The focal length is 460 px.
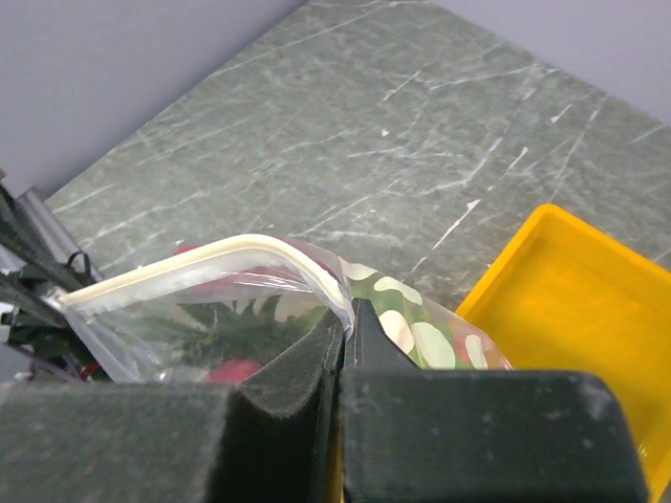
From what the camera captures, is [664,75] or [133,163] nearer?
[664,75]

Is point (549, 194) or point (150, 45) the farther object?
point (150, 45)

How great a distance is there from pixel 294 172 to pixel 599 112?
1.514 ft

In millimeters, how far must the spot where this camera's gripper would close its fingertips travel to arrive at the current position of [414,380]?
116

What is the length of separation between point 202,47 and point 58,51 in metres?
0.224

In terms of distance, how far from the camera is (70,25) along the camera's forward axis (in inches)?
24.90

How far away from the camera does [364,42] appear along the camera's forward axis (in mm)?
777

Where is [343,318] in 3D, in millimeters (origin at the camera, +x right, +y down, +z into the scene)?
(2, 18, 120)

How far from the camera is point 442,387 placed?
33 mm

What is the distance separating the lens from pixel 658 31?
547 millimetres

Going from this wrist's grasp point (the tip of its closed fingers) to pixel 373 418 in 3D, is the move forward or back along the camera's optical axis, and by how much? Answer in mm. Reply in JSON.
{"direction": "back", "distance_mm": 118}

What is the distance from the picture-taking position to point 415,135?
0.675 m

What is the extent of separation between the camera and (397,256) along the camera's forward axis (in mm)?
596

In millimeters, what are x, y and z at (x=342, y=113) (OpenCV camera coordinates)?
(12, -217, 717)

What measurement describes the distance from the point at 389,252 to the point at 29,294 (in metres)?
0.428

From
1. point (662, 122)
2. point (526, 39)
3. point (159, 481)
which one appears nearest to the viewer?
point (159, 481)

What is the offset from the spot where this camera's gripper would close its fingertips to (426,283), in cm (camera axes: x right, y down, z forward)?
(11.0, 2.3, 42.5)

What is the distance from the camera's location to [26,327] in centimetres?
47.2

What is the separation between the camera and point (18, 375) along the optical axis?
1.990 feet

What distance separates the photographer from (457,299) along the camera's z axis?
55.8 cm

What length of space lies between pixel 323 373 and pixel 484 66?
2.448ft

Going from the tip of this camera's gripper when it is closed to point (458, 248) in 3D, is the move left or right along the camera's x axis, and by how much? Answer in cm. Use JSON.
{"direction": "right", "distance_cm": 15.6}

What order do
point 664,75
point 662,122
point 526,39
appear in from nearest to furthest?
point 664,75 → point 662,122 → point 526,39

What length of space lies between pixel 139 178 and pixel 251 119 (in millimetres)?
194

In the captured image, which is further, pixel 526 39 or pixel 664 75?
pixel 526 39

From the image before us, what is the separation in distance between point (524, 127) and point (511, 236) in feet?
0.605

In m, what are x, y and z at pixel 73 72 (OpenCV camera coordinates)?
(-0.373, -0.256, 0.675)
